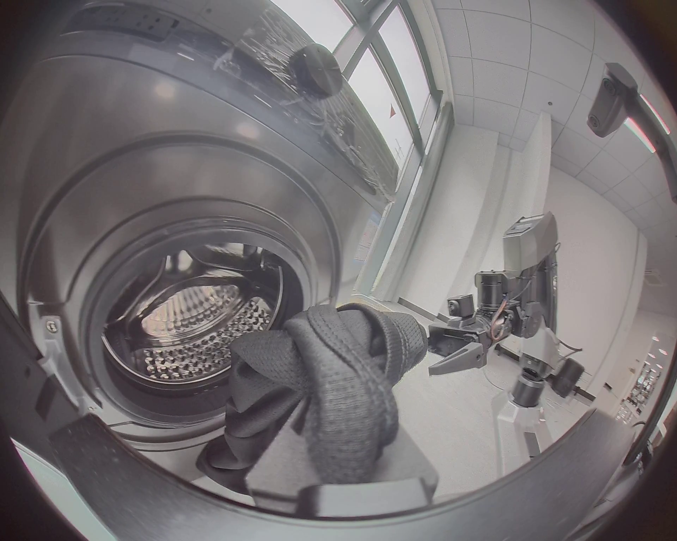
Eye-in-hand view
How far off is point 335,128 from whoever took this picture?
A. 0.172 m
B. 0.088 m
A
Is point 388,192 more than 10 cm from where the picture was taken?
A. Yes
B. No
A
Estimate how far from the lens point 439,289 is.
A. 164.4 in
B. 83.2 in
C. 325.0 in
B
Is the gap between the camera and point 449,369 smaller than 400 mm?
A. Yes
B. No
A
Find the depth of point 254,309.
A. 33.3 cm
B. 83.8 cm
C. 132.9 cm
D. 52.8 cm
D
